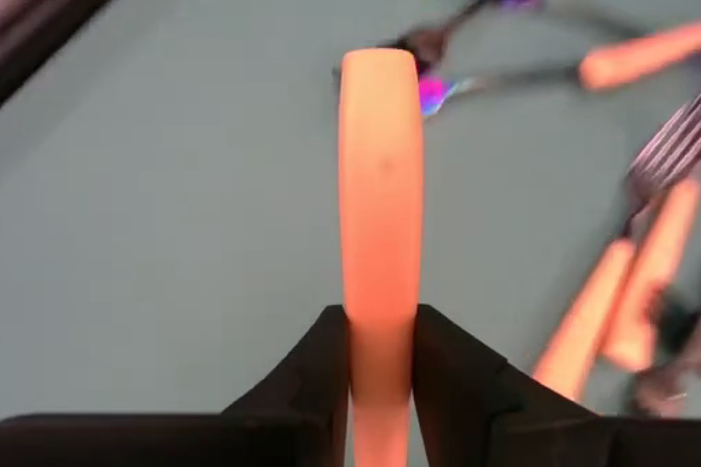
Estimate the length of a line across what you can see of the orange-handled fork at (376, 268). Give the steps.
Actual size ≈ 1.5 cm
Edge pixels: (342, 268), (419, 268)
Size in the image = 419 − 342 = 77 px
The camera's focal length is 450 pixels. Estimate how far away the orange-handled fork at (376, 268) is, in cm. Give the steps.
Depth = focal length × actual size / size in the image = 450 × 1.5 / 77 = 8.8 cm
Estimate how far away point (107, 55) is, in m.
0.227
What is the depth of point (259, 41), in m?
0.240
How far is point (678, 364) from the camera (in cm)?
22.2
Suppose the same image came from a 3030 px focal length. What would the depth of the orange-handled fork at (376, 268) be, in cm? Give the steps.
Depth = focal length × actual size / size in the image = 3030 × 1.5 / 77 = 59.0 cm
